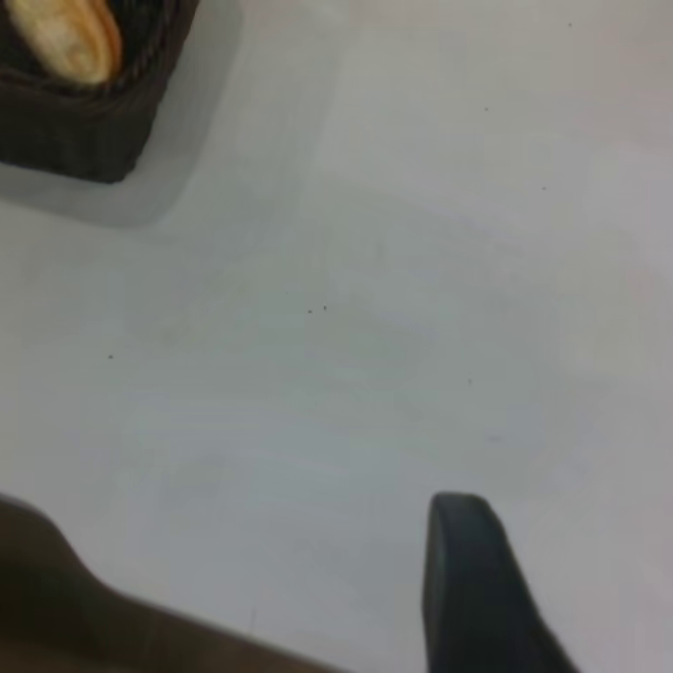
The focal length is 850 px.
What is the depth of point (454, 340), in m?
0.46
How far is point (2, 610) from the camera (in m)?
1.10
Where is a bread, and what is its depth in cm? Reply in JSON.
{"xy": [68, 34], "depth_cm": 38.6}
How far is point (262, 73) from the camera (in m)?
0.54
